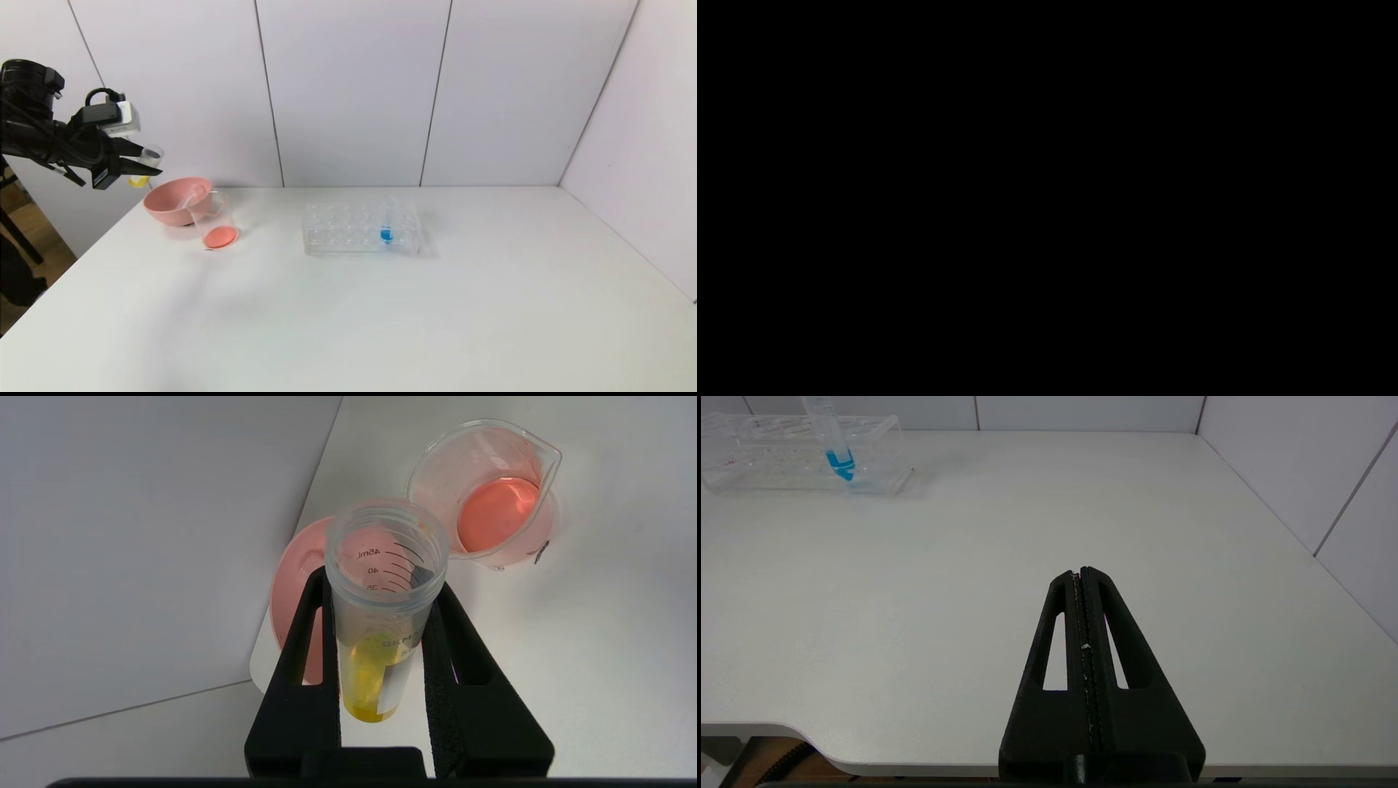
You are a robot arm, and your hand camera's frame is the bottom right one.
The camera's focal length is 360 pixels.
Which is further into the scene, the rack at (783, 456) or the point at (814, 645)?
The rack at (783, 456).
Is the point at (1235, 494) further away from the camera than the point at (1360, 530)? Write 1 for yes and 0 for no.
1
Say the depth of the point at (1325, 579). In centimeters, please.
37.9 centimetres.
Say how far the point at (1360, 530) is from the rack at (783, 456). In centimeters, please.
72.2 centimetres.
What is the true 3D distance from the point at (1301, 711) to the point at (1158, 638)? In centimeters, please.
11.7 centimetres.
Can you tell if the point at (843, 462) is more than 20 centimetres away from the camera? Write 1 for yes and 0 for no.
1
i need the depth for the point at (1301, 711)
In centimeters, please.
26.3 centimetres.
